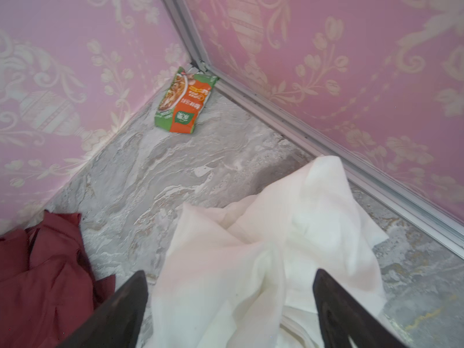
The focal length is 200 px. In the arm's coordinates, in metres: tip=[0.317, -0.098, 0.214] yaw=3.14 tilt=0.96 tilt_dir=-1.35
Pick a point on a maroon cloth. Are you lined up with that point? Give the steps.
Maroon cloth: pixel (24, 289)
Where the gripper would land if it went straight down: (256, 277)
Error right in the picture ≈ -0.395 m
Error up in the picture ≈ -0.015 m
Picture right, in the arm's axes = (cos(yaw), sin(yaw)) = (cos(3.14), sin(3.14)) = (-1.000, 0.002)
Picture up, in the arm's axes = (-sin(yaw), cos(yaw)) = (-0.002, -1.000)
Move = error right * picture right + error up * picture up = -0.395 * (-1.000, 0.002) + (-0.015) * (-0.002, -1.000) = (0.395, 0.014) m
New position = tip + move = (0.317, -0.098) + (0.395, 0.014) = (0.712, -0.084) m
Distance to move = sqrt(0.395^2 + 0.014^2) = 0.395 m
Lined up (within 0.02 m)? 0.395 >= 0.02, so no
